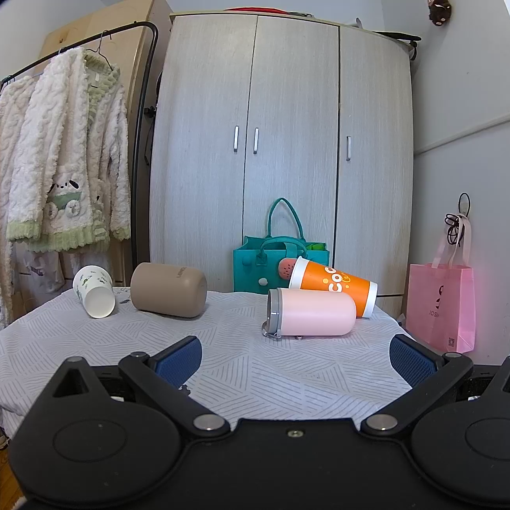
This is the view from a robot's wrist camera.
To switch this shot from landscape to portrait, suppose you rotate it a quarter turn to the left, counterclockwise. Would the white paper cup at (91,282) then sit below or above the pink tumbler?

Below.

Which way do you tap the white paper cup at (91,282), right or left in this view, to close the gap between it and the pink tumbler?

Right.

